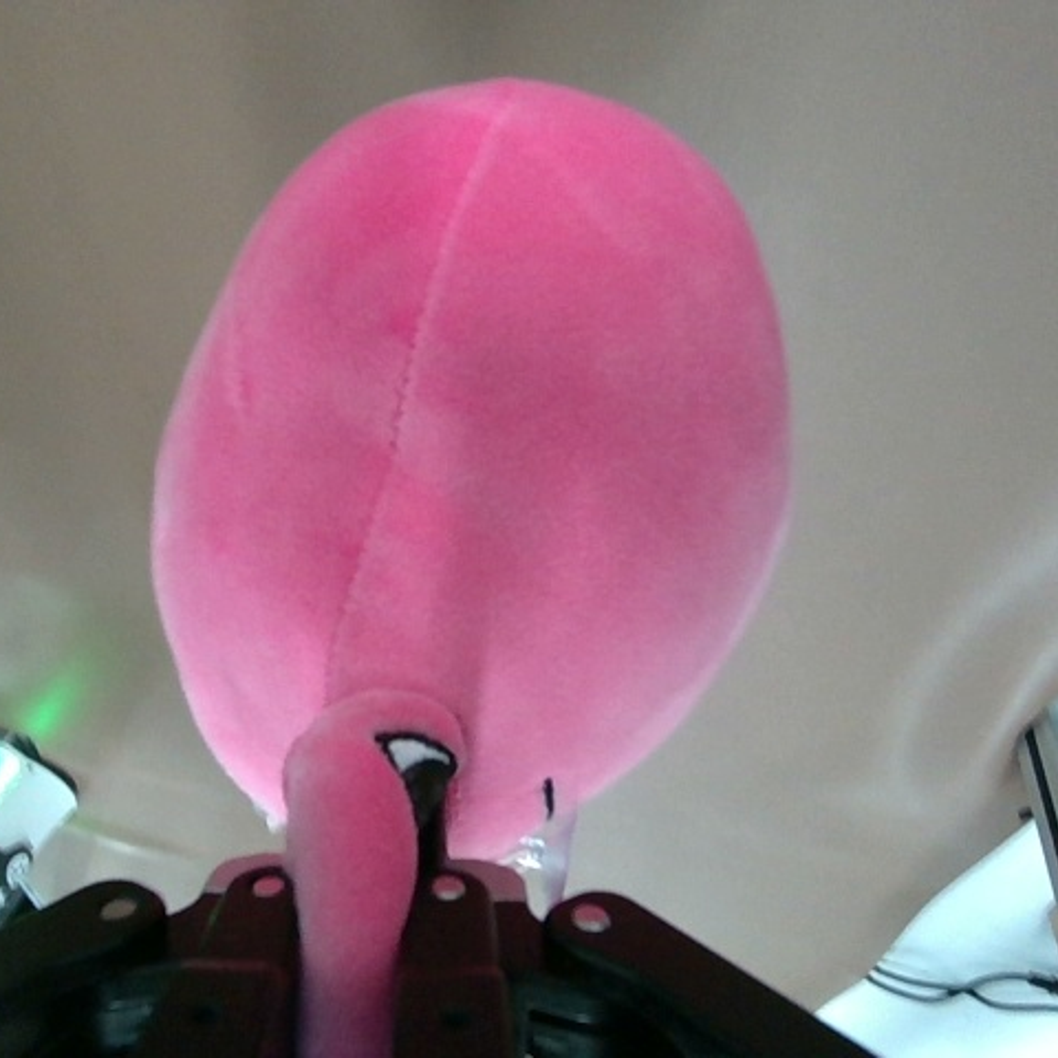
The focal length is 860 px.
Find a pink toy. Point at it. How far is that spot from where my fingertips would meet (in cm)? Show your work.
Where the fingertips would meet: at (380, 861), depth ≈ 16.4 cm
Pink toy: at (486, 444), depth ≈ 15.2 cm
Ahead = object depth − fingertip depth = 15.2 − 16.4 = -1.2 cm
Right of the fingertips ≈ 2.0 cm
Down from the fingertips ≈ -7.9 cm
Distance = √(ahead² + right² + down²) = √((-1.2)² + 2.0² + (-7.9)²) = 8.2 cm
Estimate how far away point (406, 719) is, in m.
0.136
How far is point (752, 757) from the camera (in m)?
0.702
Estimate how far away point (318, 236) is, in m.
0.170
